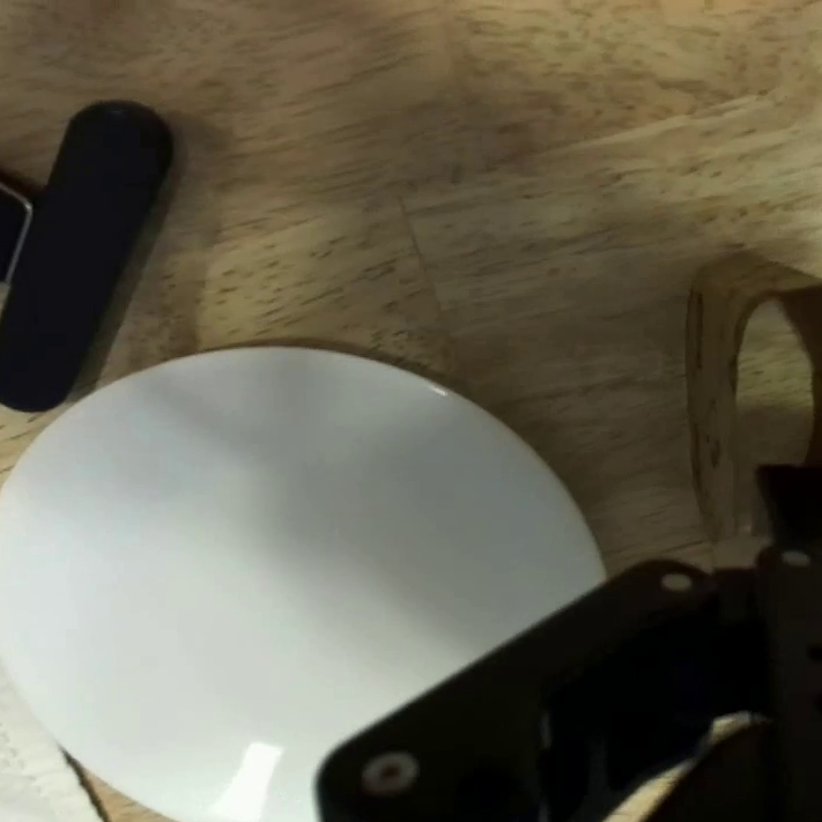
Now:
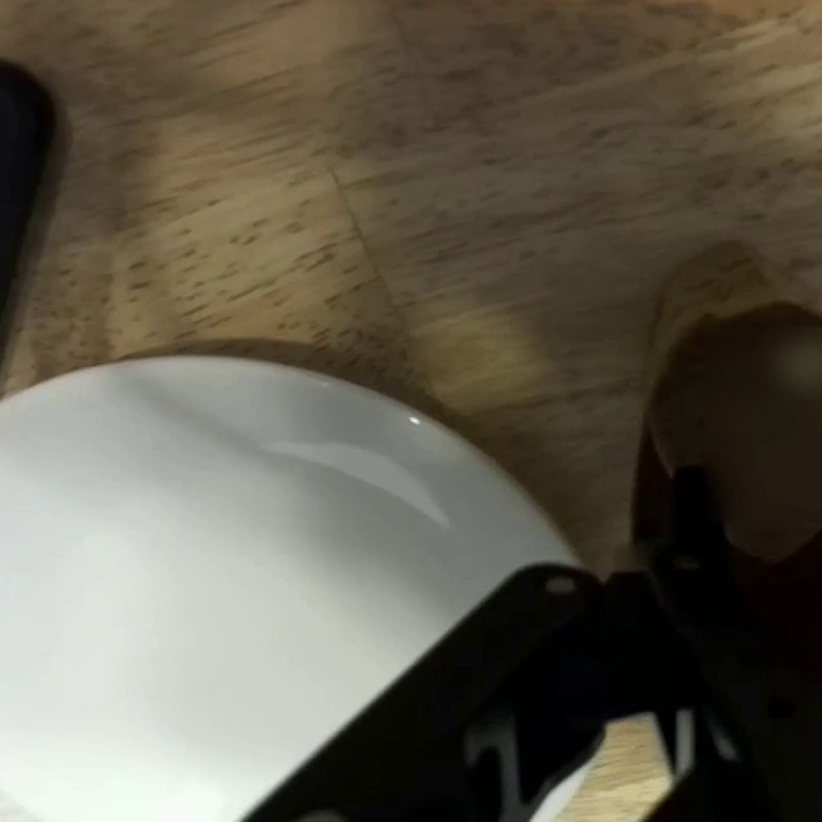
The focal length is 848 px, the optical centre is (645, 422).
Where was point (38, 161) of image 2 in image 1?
[161, 185]
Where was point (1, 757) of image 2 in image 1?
[64, 709]
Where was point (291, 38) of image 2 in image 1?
[376, 95]
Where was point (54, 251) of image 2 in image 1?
[159, 260]
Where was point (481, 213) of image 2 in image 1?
[519, 237]
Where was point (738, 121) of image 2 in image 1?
[725, 171]
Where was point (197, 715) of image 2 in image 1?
[243, 669]
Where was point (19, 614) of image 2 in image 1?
[97, 574]
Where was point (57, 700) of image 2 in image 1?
[120, 654]
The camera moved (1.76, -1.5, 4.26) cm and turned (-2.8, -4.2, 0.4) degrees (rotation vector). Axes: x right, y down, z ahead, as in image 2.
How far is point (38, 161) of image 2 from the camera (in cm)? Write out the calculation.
In image 1: (161, 185)
Lens distortion: small
Without the rotation = (161, 185) rotated by (2.8, 4.2, -0.4) degrees = (232, 153)
Disparity in x = 232 - 38 = 194 px
Pixels from centre = 232 - 645 = -413 px
Depth = (focal length · move right - pixels from centre · move ahead) / disparity = (848 · 1.76 - (-413) · 4.26) / 194 = (1492.48 - (-1759.38)) / 194 = 3251.86 / 194 = 16.8 cm
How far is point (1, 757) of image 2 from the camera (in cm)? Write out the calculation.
In image 1: (64, 709)
Lens distortion: small
Without the rotation = (64, 709) rotated by (2.8, 4.2, -0.4) degrees = (160, 655)
Disparity in x = 160 - 1 = 159 px
Pixels from centre = 160 - 645 = -485 px
Depth = (focal length · move right - pixels from centre · move ahead) / disparity = (848 · 1.76 - (-485) · 4.26) / 159 = (1492.48 - (-2066.1)) / 159 = 3558.58 / 159 = 22.4 cm
